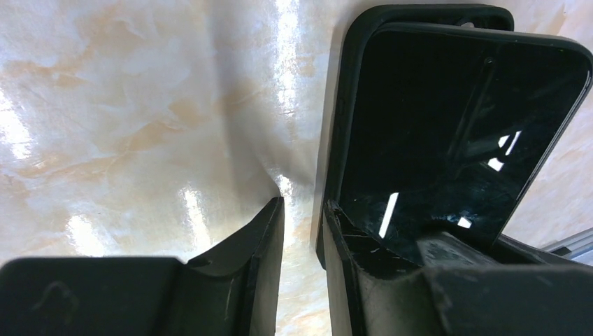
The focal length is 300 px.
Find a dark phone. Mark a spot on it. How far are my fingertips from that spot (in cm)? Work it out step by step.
Where the fingertips would meet: at (301, 207), depth ≈ 14.9 cm
Dark phone: at (470, 92), depth ≈ 12.1 cm
Forward = object depth - fingertip depth = 12.1 - 14.9 = -2.8 cm
Right of the fingertips ≈ 6.8 cm
Down from the fingertips ≈ -5.0 cm
Distance = √(forward² + right² + down²) = √((-2.8)² + 6.8² + (-5.0)²) = 8.9 cm
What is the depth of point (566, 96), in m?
0.112
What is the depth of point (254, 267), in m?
0.070
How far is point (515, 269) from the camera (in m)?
0.032
